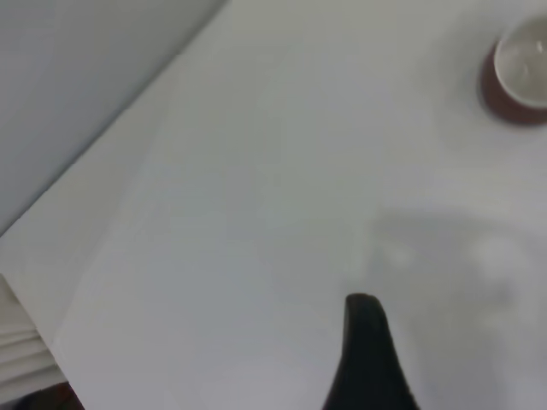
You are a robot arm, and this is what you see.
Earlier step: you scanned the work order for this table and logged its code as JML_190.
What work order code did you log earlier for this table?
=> The work order code you logged was JML_190.
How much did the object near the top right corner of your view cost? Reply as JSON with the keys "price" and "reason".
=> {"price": null, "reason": "The price can't be told from the photo."}
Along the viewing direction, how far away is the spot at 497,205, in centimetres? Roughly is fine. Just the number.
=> 56
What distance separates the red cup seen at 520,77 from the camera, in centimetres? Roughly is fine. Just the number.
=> 55
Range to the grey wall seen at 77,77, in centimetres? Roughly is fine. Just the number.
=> 60
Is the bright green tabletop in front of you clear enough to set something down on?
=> The tabletop is white rather than green, and most of what you can see of it is clear.
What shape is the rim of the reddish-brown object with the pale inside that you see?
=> Round, partly cut off
